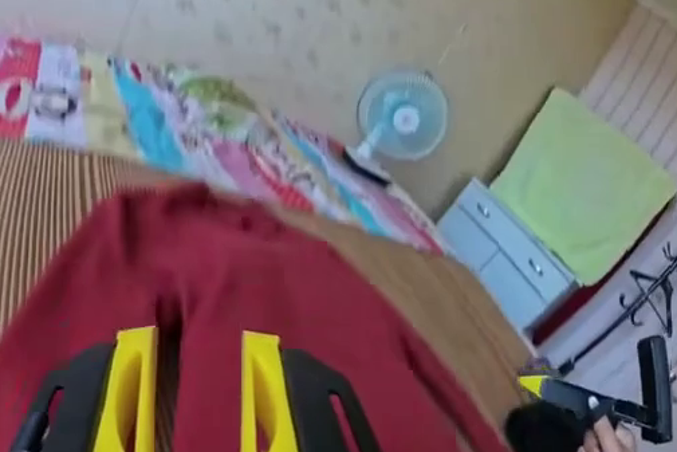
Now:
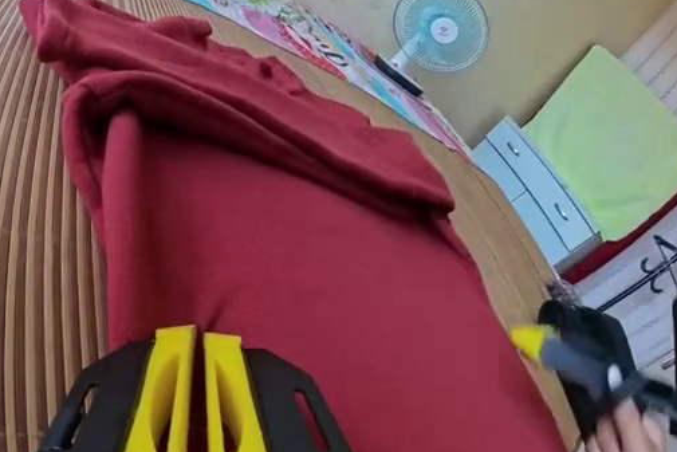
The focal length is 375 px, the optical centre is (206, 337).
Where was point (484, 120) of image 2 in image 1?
[452, 186]
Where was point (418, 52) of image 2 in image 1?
[383, 143]
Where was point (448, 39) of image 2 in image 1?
[411, 128]
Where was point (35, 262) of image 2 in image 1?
out of view
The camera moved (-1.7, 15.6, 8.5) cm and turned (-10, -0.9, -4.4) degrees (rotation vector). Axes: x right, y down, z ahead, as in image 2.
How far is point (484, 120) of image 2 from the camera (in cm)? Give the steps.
Match in image 1: (452, 186)
Lens distortion: too large to triangulate
Depth ≈ 161.3 cm
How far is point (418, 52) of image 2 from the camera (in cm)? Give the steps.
Match in image 1: (383, 143)
Lens distortion: too large to triangulate
Depth ≈ 104.4 cm
